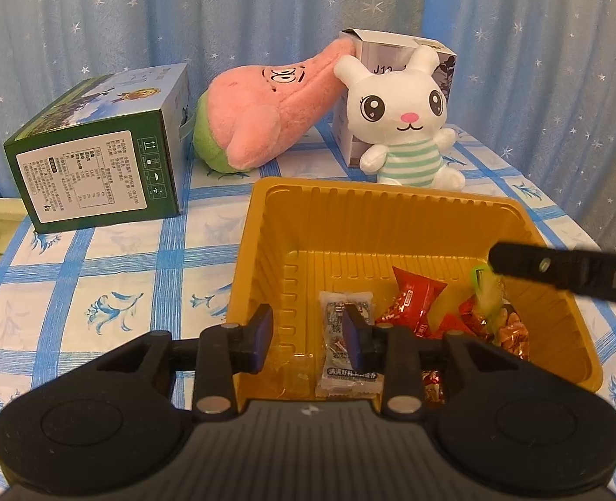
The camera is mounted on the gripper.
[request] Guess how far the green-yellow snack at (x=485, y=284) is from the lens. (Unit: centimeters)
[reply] It's about 25.7 centimeters away.
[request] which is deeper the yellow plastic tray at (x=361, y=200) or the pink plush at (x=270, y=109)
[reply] The pink plush is the farther one.
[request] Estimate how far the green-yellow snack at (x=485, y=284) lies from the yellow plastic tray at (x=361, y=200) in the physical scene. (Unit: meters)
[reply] They're about 0.135 meters apart.
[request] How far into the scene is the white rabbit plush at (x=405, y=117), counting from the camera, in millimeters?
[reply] It's 318 millimeters away.
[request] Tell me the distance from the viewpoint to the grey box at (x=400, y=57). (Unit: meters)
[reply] It's about 0.339 meters away.
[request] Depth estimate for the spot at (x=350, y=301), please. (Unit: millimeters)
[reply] About 250 millimeters.
